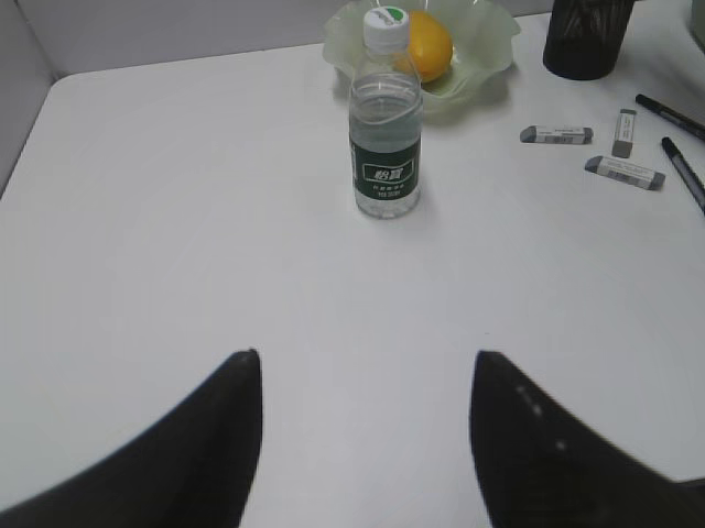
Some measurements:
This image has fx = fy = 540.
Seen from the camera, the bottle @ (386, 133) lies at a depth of 41.3 centimetres.
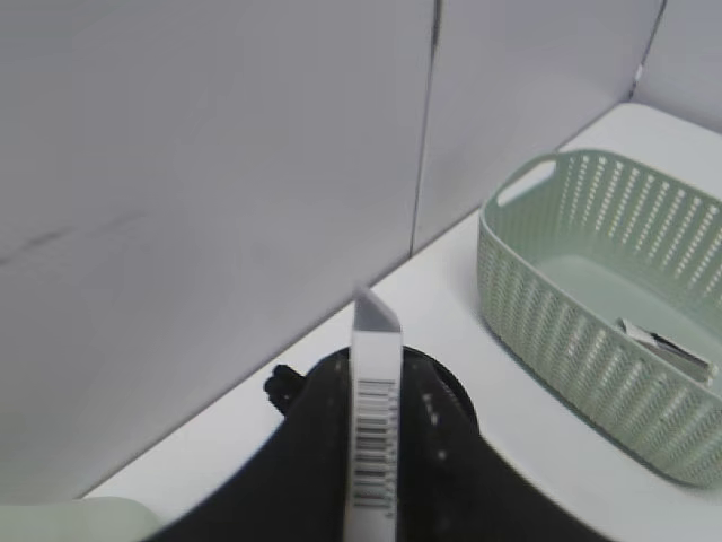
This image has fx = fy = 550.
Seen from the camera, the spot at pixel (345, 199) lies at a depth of 35.2 centimetres.
